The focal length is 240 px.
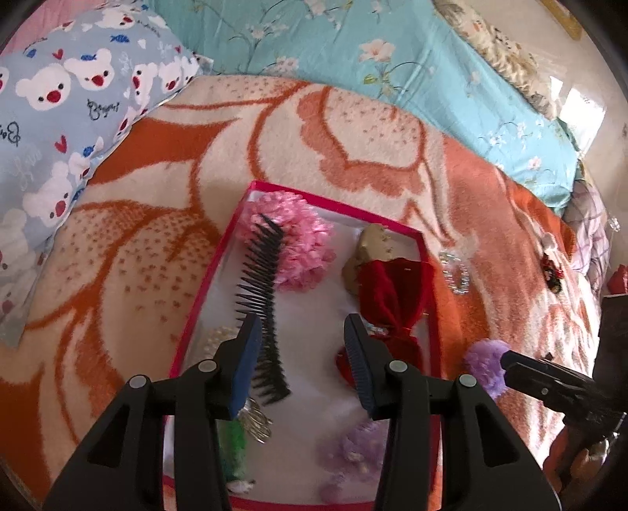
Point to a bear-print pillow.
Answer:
(58,98)

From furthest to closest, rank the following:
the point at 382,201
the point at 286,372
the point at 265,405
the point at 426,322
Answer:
the point at 382,201
the point at 426,322
the point at 286,372
the point at 265,405

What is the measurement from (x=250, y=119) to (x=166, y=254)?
9.89 inches

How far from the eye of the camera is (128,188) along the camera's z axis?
220mm

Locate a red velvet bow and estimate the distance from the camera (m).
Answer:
(392,299), 0.188 m

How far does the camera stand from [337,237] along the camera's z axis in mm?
265

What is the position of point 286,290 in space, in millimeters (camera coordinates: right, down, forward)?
(-25, 31, 212)

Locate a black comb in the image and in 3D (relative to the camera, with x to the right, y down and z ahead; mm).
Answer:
(262, 299), at (-40, 34, 184)

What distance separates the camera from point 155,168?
248 millimetres

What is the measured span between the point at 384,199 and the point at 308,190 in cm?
11.1

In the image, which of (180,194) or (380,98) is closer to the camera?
(180,194)

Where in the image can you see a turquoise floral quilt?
[314,43]

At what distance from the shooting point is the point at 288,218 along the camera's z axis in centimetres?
21.5

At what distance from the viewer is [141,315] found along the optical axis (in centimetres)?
15.9

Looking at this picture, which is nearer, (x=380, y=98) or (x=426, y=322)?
(x=426, y=322)

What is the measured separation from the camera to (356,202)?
1.008 ft

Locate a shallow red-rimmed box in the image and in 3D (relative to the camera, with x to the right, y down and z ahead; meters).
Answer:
[225,241], at (-0.076, -0.013, 0.200)

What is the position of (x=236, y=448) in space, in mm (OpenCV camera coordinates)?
(-48, 125, 114)

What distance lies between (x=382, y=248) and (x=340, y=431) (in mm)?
173

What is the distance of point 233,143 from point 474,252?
41.1cm

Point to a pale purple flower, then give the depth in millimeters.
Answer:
[353,448], 138 millimeters

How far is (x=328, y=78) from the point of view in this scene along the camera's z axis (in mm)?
371

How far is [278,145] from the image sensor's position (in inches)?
12.50
